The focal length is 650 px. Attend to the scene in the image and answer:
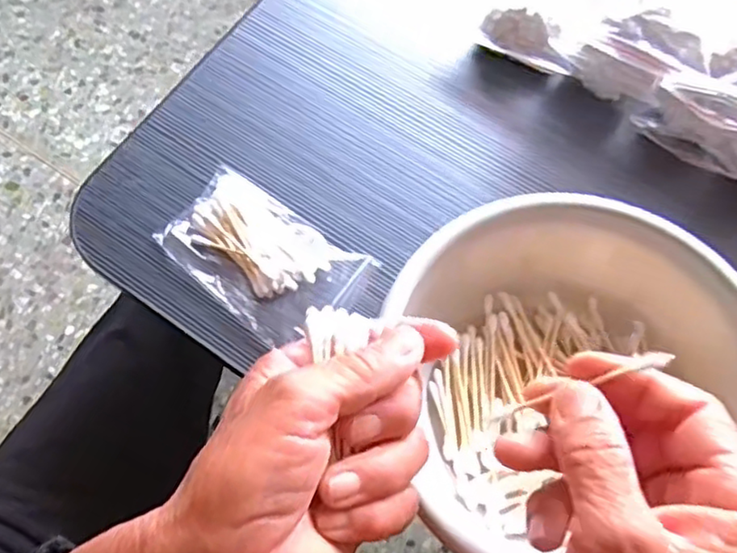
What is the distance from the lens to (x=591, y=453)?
0.23 metres

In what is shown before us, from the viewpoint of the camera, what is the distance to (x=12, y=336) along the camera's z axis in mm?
827

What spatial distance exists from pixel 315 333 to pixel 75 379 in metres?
0.29

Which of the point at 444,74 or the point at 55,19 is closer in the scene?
the point at 444,74

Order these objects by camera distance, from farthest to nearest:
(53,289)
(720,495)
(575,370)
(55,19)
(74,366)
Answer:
(55,19) → (53,289) → (74,366) → (575,370) → (720,495)

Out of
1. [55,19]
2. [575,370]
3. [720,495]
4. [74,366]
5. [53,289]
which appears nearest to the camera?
[720,495]

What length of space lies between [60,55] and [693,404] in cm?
106.9

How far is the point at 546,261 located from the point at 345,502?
0.20 m

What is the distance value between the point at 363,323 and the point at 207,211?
156mm

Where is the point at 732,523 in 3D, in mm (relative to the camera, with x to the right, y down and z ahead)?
(112, 78, 216)

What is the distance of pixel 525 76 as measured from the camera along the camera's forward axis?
46.7 cm

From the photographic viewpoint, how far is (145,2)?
3.492 feet

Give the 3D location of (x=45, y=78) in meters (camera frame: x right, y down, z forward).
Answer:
(-0.522, -0.318, 0.993)

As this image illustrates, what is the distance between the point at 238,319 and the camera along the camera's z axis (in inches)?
14.41

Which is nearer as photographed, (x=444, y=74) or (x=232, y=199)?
(x=232, y=199)

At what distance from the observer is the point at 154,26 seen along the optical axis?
1.05 meters

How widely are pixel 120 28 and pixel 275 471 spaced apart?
103.1 cm

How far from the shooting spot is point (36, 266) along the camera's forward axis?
0.87 metres

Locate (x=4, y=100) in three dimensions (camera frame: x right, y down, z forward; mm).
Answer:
(-577, -279, 965)

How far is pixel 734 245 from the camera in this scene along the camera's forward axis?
0.47 meters

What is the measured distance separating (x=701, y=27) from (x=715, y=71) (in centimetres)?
2.6

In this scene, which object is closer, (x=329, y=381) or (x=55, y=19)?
(x=329, y=381)

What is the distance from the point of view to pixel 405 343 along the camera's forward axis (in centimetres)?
25.0
